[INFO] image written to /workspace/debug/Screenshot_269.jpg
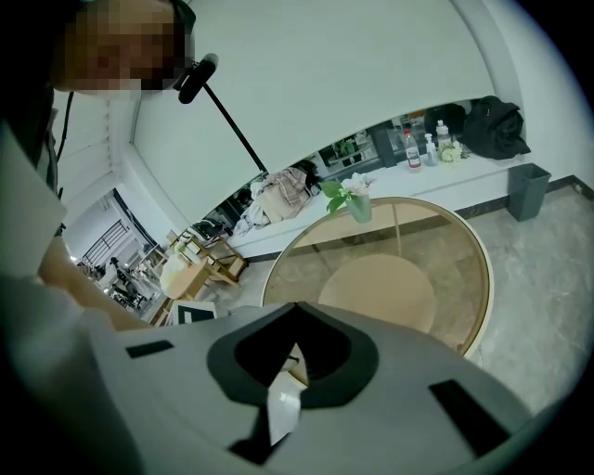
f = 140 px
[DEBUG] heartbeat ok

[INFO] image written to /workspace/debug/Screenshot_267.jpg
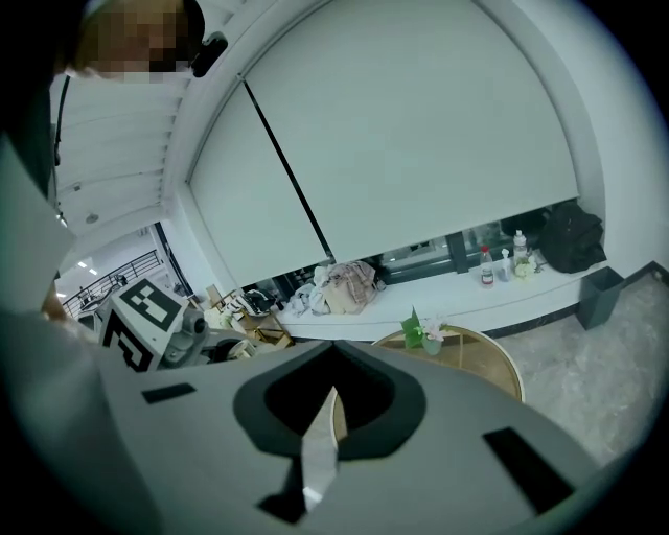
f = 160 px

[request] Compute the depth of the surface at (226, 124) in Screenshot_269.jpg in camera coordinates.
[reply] 33.2in.
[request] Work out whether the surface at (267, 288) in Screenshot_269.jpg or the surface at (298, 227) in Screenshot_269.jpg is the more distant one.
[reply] The surface at (298, 227) in Screenshot_269.jpg.
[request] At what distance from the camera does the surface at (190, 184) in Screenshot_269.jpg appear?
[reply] 54.0in.
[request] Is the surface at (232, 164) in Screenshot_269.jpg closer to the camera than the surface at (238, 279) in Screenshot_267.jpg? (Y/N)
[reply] Y.
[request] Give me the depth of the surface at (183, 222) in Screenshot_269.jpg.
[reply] 74.5in.
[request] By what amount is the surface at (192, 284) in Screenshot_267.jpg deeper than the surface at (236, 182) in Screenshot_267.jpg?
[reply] 68.5in.
